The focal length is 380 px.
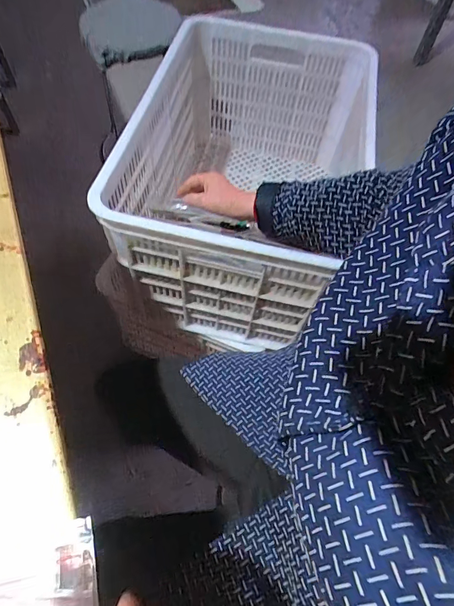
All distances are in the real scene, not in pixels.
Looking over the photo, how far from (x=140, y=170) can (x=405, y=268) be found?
1.888 feet

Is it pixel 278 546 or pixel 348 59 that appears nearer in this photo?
pixel 278 546

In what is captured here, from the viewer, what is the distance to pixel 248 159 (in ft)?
3.484

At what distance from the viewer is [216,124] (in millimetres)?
1043

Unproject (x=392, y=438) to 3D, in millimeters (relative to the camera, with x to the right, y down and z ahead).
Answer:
(88, 72, 203)

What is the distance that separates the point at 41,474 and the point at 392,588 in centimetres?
24.7

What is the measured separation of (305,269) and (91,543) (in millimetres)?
406

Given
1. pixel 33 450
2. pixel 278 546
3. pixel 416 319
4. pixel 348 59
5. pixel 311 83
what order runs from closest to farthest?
1. pixel 416 319
2. pixel 33 450
3. pixel 278 546
4. pixel 348 59
5. pixel 311 83

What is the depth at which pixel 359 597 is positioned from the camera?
0.174 metres

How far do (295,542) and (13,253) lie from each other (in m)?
0.392

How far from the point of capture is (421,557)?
0.159 meters

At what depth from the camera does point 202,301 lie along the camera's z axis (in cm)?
70.8

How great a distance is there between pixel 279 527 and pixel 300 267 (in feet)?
1.059

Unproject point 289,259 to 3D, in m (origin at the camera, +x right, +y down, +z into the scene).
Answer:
(0.088, -0.061, 0.537)

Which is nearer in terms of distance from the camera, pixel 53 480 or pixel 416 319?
pixel 416 319

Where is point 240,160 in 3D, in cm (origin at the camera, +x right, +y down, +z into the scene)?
(3.7, -39.7, 106.3)

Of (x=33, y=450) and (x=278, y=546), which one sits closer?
(x=33, y=450)

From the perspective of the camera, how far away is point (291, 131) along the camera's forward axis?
99.5 cm

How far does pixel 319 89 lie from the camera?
2.943 feet

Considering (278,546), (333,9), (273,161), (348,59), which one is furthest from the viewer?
(333,9)

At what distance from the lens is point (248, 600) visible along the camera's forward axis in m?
0.387

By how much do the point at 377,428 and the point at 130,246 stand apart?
0.488m

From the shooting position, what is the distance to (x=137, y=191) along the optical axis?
725mm
